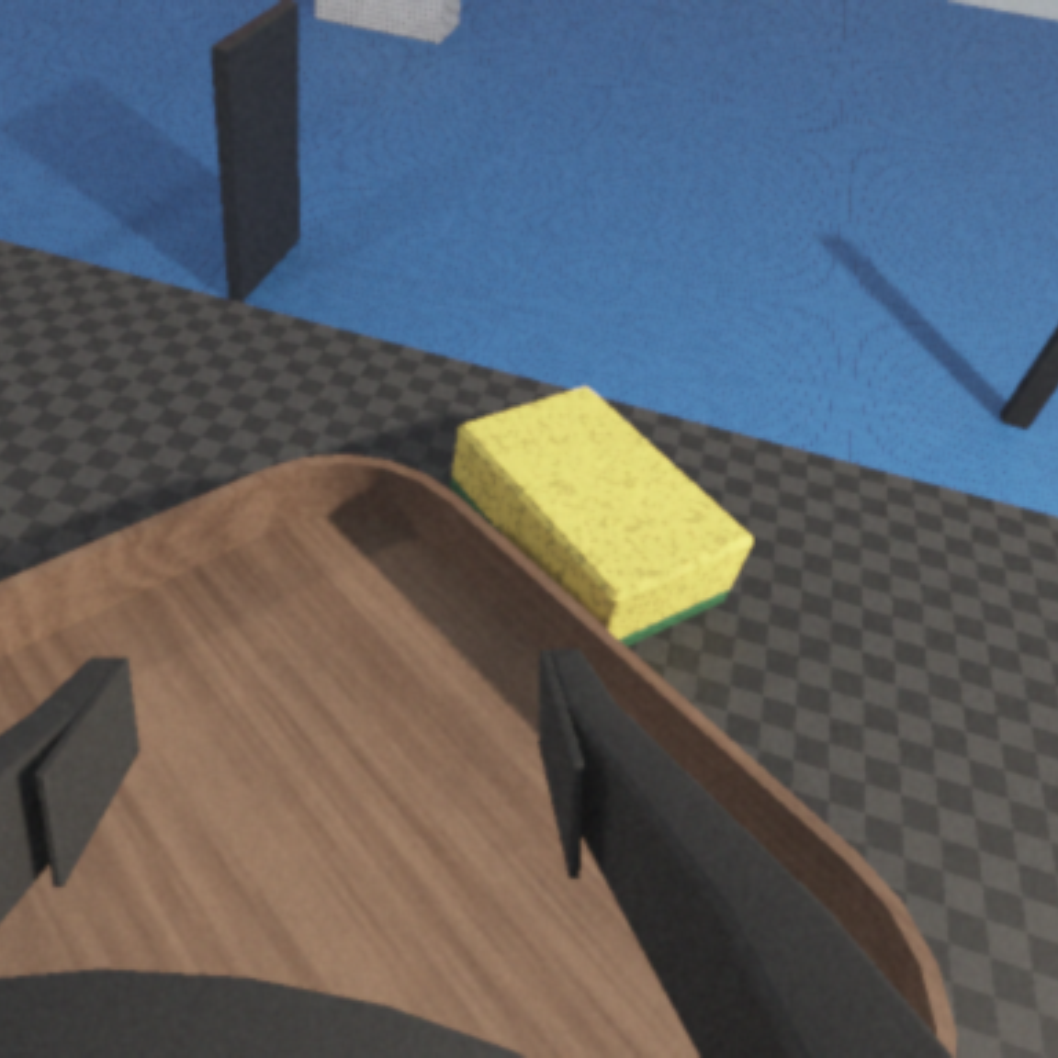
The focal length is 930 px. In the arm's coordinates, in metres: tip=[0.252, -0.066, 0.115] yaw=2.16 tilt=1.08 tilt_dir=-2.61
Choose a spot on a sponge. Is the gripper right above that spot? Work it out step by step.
Sponge: pixel (599, 513)
Going straight down, the gripper lands at: (326, 976)
Gap right in the image ~ 0.076 m
Gap up in the image ~ 0.131 m
Image right, in the arm's axes = (cos(yaw), sin(yaw)) = (cos(2.16), sin(2.16)) = (-0.556, 0.831)
Image up, in the arm's axes = (-sin(yaw), cos(yaw)) = (-0.831, -0.556)
Move = gap right * image right + gap up * image up = 0.076 * (-0.556, 0.831) + 0.131 * (-0.831, -0.556) = (-0.151, -0.010) m
New position = tip + move = (0.252, -0.066) + (-0.151, -0.010) = (0.101, -0.076) m
Length of the move = sqrt((-0.151)**2 + (-0.010)**2) = 0.151 m
Lined up (within 0.02 m)? 0.151 >= 0.02, so no
